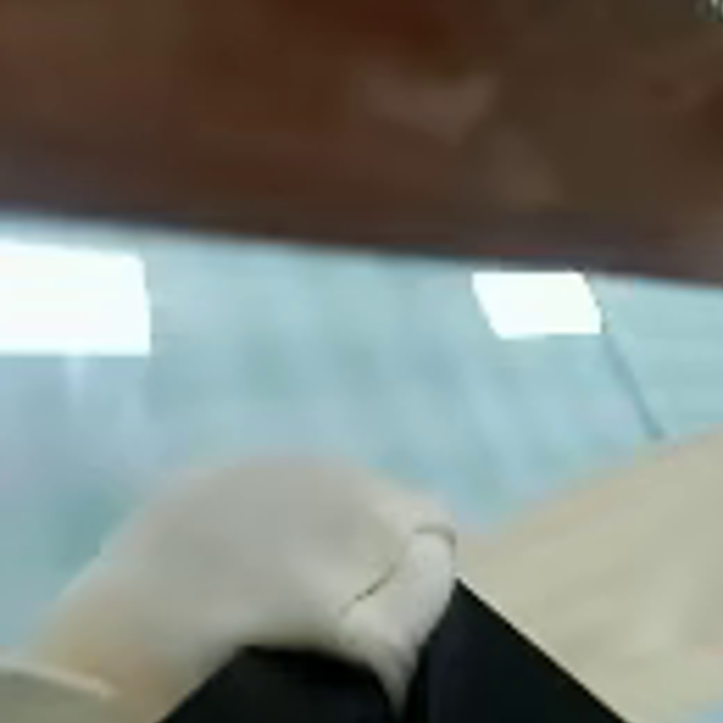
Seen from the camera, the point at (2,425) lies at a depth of 57.3 centimeters.
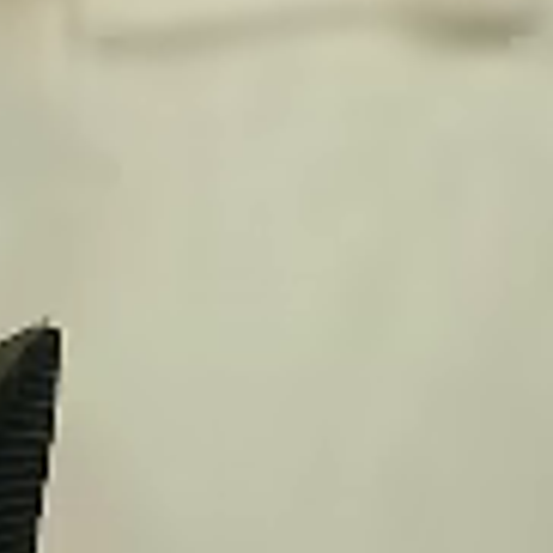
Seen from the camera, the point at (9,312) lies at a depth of 29.6 centimeters.
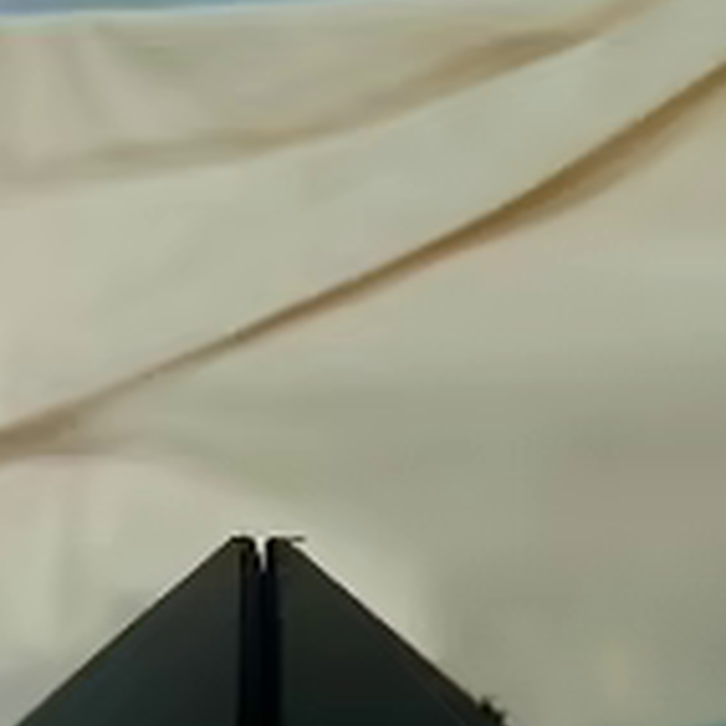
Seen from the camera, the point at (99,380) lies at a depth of 27.0 centimeters.
